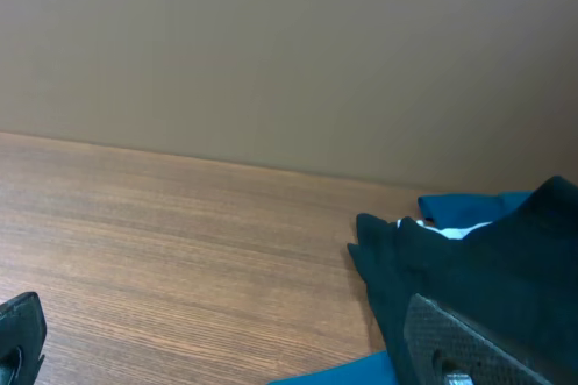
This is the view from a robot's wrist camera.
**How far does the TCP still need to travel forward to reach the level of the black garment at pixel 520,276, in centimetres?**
22cm

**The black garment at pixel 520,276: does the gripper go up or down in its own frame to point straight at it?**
down

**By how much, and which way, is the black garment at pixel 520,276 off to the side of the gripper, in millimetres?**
275mm right

